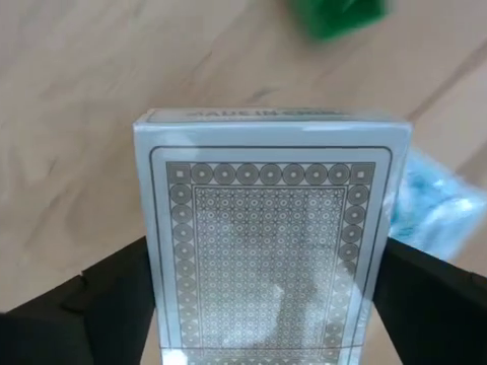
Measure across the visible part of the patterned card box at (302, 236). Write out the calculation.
True size: about 6.2 cm
Opposite edges: (147, 236), (387, 236)
Size in the image = 387 - 147 = 240 px
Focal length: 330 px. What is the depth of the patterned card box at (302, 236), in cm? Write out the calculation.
Distance from the camera = focal length * true size / size in the image = 330 * 6.2 / 240 = 8.5 cm
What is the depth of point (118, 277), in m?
0.074
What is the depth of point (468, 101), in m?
0.175
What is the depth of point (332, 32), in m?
0.147
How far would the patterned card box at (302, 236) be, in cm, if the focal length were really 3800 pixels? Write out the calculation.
Distance from the camera = focal length * true size / size in the image = 3800 * 6.2 / 240 = 98.2 cm
